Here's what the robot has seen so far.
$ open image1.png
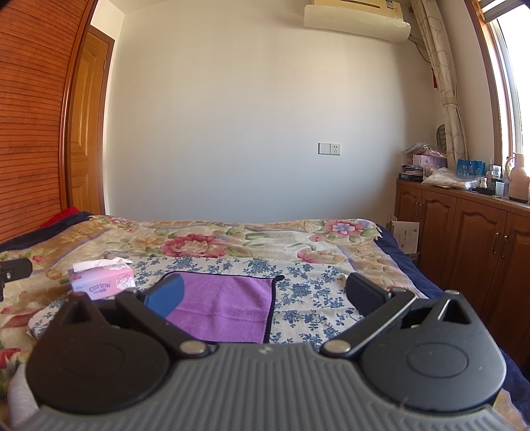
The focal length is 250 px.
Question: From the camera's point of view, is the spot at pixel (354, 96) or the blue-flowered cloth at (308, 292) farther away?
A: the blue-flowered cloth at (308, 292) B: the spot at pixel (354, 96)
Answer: B: the spot at pixel (354, 96)

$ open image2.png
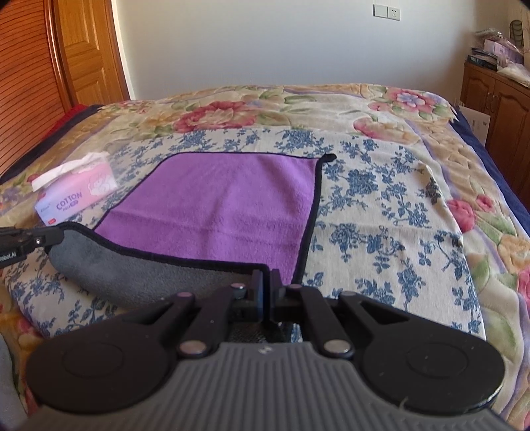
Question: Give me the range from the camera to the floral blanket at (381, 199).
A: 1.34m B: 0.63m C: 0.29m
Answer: C: 0.29m

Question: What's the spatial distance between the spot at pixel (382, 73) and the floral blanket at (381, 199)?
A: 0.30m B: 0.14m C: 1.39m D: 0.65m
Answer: C: 1.39m

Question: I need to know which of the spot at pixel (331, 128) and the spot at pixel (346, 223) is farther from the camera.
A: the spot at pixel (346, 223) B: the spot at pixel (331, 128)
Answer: B: the spot at pixel (331, 128)

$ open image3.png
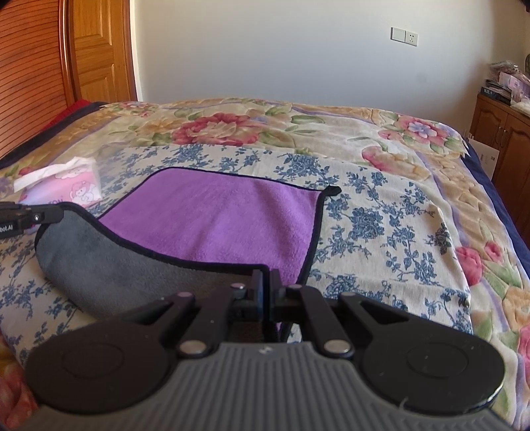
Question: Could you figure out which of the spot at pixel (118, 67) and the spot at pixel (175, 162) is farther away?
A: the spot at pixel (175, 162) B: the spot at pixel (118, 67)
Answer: B: the spot at pixel (118, 67)

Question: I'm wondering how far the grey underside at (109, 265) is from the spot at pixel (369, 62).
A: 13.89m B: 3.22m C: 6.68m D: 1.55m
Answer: D: 1.55m

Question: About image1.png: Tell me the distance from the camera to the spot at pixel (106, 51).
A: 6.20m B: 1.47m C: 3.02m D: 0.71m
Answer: B: 1.47m

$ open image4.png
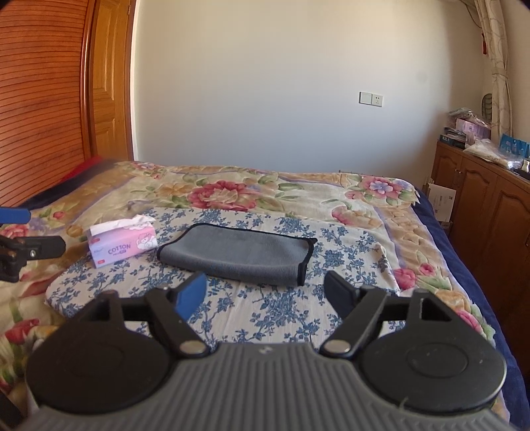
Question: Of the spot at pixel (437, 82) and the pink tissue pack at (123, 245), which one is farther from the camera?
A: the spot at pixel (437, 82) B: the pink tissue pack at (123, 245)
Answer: A: the spot at pixel (437, 82)

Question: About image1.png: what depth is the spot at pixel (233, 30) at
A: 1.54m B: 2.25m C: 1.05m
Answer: A: 1.54m

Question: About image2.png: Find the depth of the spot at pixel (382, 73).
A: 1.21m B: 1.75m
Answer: A: 1.21m

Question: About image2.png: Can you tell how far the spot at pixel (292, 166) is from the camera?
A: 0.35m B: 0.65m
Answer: A: 0.35m

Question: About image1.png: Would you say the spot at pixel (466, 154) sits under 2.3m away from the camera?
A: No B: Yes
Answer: B: Yes

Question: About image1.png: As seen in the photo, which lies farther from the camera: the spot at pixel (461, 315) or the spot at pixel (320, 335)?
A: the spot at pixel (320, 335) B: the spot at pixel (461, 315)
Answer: A: the spot at pixel (320, 335)

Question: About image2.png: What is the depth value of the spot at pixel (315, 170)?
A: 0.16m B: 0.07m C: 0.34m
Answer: C: 0.34m

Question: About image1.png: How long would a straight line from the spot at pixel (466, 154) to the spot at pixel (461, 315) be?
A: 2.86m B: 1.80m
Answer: B: 1.80m

